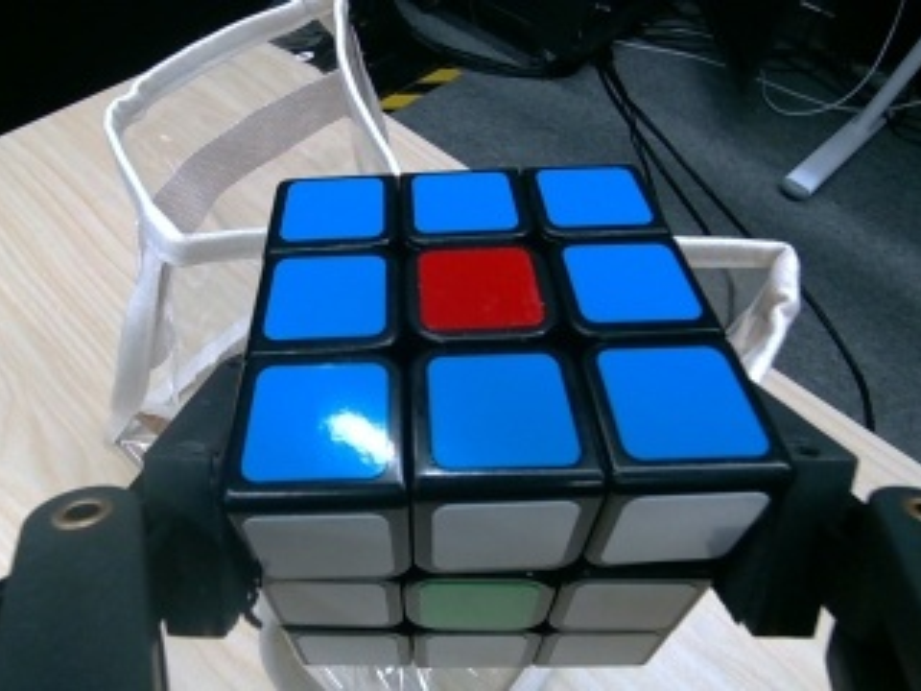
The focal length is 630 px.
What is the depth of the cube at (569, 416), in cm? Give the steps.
Actual span ≈ 5.9 cm
Endpoints: (235, 425), (764, 411)
Span in the image = √((764 − 235)² + (425 − 411)²) = 529 px
Depth = focal length × actual span ÷ span in the image = 630 × 5.9 ÷ 529 = 7.0 cm
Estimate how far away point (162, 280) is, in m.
0.191
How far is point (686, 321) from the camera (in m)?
0.078
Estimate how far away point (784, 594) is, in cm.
7.1
